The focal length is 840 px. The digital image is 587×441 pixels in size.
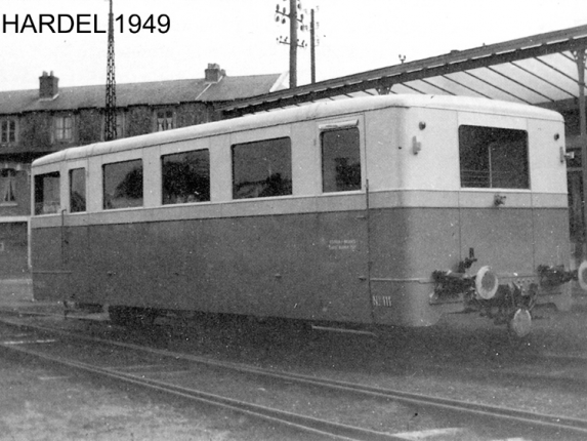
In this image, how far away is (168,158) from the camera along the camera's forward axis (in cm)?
1133

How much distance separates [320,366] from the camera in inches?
385

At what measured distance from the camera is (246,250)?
10.2 metres

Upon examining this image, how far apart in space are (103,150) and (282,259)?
415 centimetres

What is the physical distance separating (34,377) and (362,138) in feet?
14.6

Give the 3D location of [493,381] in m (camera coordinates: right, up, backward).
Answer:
(2.03, -1.63, -8.52)

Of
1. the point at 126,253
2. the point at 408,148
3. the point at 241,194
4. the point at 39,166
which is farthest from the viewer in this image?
the point at 39,166

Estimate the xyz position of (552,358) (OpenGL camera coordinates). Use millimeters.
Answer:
(2980, -1584, -9655)

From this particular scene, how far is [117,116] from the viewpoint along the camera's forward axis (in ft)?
144

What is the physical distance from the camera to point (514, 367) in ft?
30.2

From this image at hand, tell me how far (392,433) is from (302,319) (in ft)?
10.7

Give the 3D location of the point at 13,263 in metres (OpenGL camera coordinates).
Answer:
(-13.31, -2.02, -40.04)

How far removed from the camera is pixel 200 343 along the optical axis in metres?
12.3

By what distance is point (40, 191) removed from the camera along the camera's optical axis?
14373mm

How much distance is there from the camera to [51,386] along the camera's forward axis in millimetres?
8805

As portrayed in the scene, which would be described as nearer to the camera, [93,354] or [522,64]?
[93,354]

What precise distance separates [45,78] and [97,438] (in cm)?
4223

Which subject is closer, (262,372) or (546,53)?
(262,372)

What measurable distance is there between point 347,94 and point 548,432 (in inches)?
497

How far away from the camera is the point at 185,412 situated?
744 centimetres

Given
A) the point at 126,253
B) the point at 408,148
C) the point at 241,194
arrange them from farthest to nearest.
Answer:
the point at 126,253, the point at 241,194, the point at 408,148

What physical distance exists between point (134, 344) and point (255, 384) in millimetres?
3872
